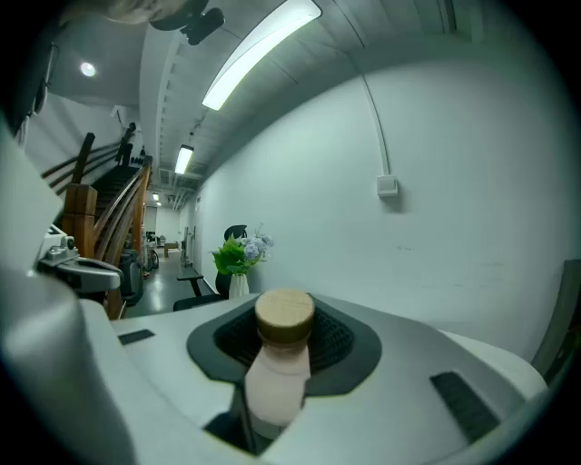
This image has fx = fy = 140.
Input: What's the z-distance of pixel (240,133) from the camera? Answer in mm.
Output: About 1717 millimetres.
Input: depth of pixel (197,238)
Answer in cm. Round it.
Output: Around 306 centimetres.
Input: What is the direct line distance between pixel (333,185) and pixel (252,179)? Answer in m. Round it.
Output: Roughly 0.91 metres.
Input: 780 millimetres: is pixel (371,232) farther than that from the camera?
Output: No.
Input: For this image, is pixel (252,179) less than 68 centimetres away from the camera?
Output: No.
